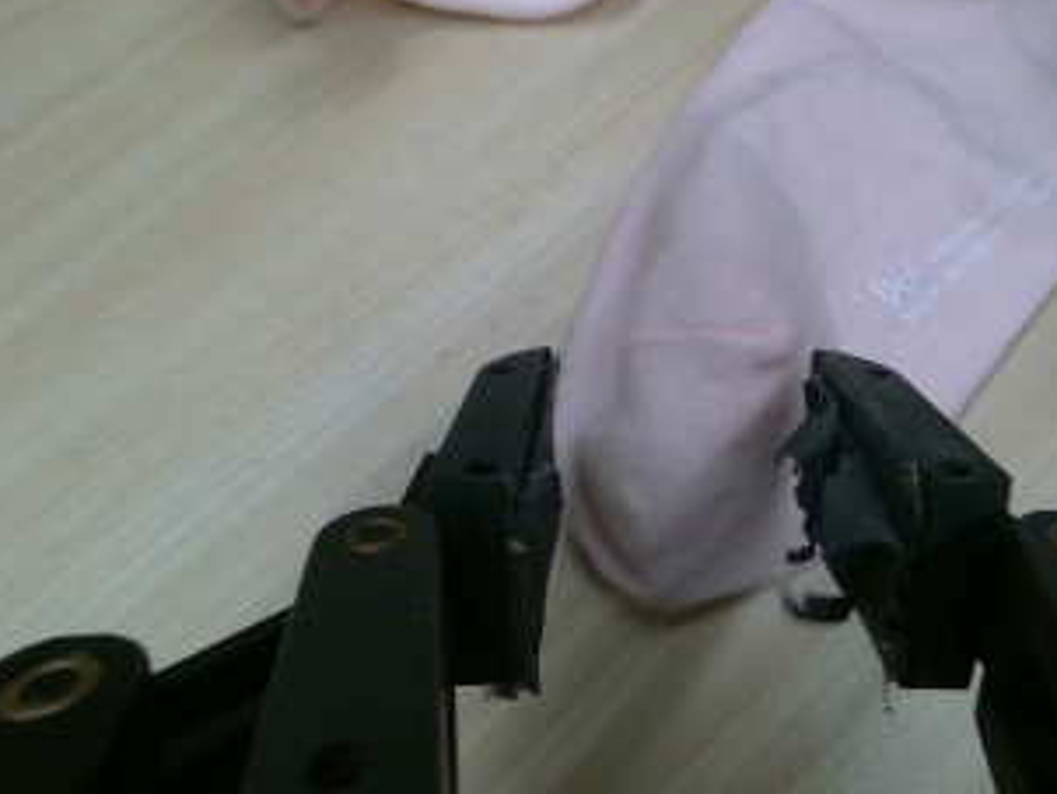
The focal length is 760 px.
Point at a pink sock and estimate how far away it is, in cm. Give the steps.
Pixel: (929, 124)
Opposite edges: (709, 85), (1010, 341)
Size in pixels = √((1010 - 709)² + (341 - 85)²) = 395 px
Actual size ≈ 7.4 cm
Depth = focal length · actual size / size in pixels = 760 · 7.4 / 395 = 14.2 cm
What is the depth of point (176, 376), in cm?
12.8
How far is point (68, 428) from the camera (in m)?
0.124
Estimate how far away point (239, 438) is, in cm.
12.4
